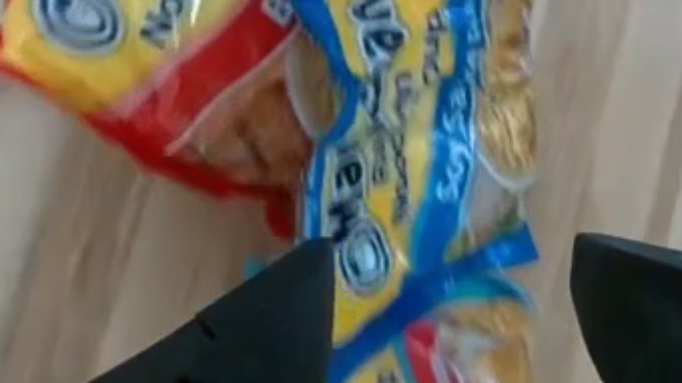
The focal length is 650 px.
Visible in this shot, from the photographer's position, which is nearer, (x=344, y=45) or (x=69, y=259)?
(x=344, y=45)

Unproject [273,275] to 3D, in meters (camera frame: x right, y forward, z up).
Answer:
(-0.009, 0.088, -0.011)

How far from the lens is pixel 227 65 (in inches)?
7.16

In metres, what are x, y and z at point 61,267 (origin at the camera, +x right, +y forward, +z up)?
(-0.084, 0.205, -0.023)

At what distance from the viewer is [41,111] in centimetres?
20.0

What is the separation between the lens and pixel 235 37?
0.181m

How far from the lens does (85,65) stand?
0.170m

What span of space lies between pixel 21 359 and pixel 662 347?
186 mm

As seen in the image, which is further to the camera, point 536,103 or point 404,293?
point 536,103

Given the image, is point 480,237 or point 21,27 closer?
point 21,27

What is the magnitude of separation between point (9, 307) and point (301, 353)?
0.495 feet

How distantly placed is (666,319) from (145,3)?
0.492 feet

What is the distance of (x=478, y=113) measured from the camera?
7.97 inches

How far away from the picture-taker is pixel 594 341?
0.095m

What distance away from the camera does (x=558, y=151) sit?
28.0 centimetres

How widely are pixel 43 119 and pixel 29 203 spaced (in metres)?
0.025

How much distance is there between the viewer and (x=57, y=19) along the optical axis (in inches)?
6.60
